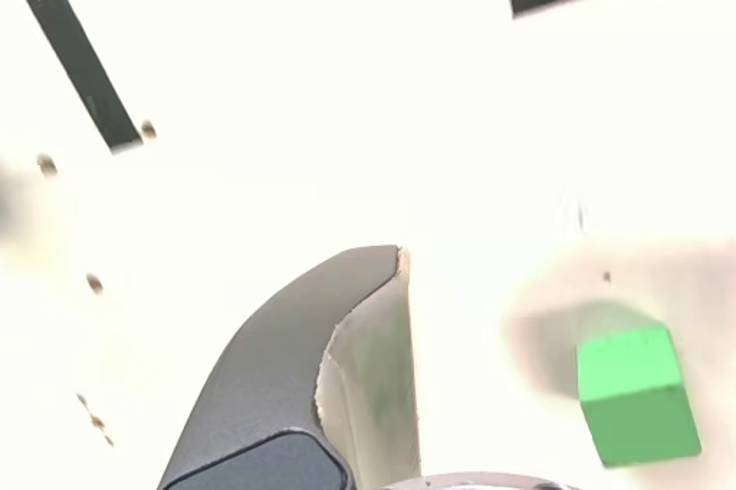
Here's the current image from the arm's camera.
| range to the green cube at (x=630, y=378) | 9.1 in |
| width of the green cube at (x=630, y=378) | 1.6 in |
